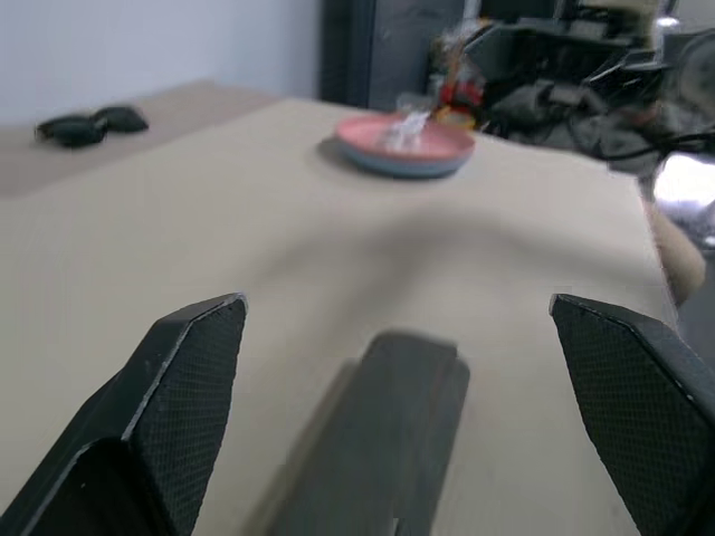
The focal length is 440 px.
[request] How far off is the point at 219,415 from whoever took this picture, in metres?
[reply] 0.08 m.
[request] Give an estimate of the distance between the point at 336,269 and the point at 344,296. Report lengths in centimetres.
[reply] 4 cm.
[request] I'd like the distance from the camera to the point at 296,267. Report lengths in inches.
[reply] 14 in.
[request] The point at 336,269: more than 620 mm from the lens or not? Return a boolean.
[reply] False
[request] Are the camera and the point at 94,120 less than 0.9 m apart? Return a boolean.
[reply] True
